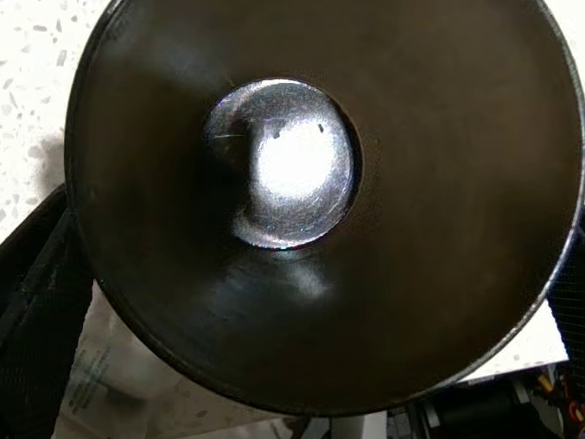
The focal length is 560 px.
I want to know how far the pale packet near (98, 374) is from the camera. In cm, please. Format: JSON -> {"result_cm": 17.8}
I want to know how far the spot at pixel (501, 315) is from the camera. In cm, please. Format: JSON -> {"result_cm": 8.3}
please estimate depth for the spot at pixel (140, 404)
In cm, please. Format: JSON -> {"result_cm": 18.1}
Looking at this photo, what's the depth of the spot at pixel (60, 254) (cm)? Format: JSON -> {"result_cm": 8.7}
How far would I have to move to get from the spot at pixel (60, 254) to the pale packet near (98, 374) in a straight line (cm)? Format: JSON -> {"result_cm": 10.5}
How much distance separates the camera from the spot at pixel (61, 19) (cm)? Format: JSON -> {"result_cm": 18.1}
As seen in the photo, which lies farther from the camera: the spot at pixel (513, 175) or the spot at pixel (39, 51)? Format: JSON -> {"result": "spot at pixel (39, 51)"}
